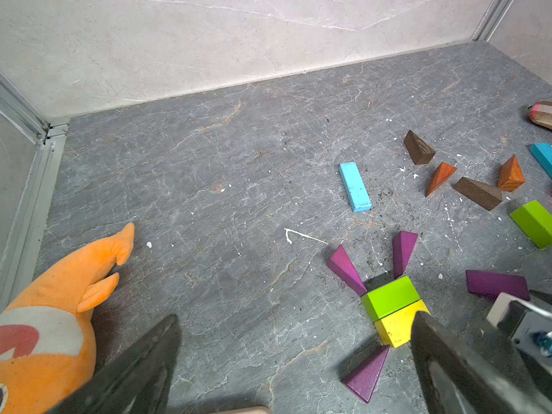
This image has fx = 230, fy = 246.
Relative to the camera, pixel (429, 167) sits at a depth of 40.1 cm.
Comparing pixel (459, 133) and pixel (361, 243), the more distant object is pixel (459, 133).
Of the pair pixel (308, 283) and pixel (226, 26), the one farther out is pixel (226, 26).
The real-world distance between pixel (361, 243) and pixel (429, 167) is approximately 20.4 cm.
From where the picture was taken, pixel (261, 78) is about 55.4 cm away.
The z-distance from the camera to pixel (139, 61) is 48.2 cm.
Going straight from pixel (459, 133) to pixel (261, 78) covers 45.3 cm.
